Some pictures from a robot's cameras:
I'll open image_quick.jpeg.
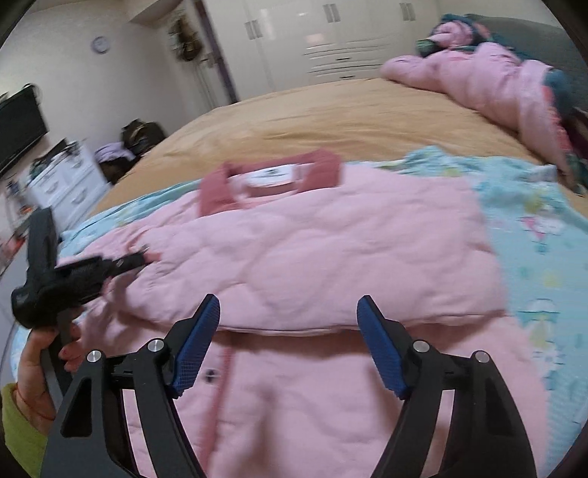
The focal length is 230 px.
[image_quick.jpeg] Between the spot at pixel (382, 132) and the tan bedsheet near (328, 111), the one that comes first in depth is the spot at pixel (382, 132).
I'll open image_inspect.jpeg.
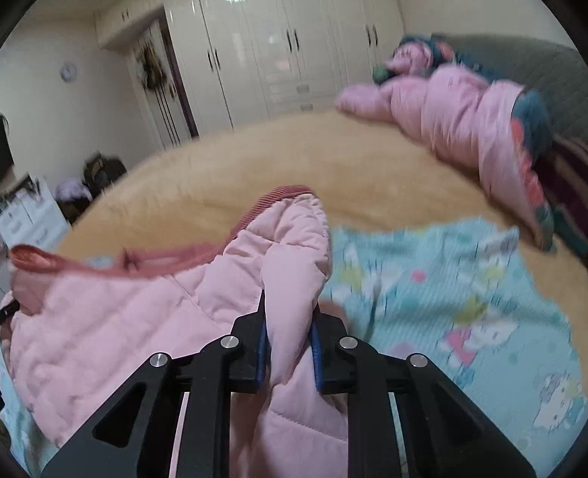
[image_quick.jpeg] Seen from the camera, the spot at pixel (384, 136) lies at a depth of 46cm.
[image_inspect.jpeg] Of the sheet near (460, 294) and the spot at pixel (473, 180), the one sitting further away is the spot at pixel (473, 180).
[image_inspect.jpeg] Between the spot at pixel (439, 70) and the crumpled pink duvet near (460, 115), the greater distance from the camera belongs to the spot at pixel (439, 70).
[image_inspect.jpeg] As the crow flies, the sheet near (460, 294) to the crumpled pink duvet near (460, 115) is 43cm.
